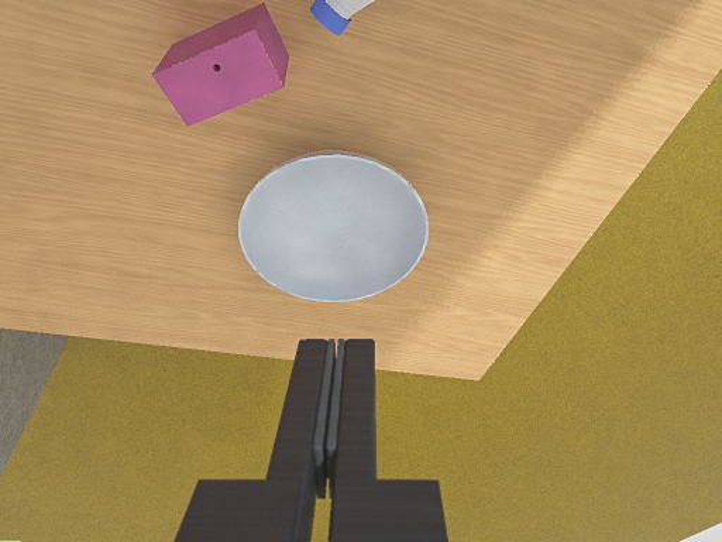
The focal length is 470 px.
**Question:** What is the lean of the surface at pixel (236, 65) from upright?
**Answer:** 90°

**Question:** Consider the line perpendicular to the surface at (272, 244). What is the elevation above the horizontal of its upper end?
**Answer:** 46°

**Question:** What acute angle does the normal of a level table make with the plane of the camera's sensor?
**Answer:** 46°

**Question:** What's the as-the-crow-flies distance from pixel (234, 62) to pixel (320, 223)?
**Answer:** 9 inches

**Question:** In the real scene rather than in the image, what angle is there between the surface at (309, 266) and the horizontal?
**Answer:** 42°

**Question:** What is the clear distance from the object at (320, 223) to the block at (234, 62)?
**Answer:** 3 inches

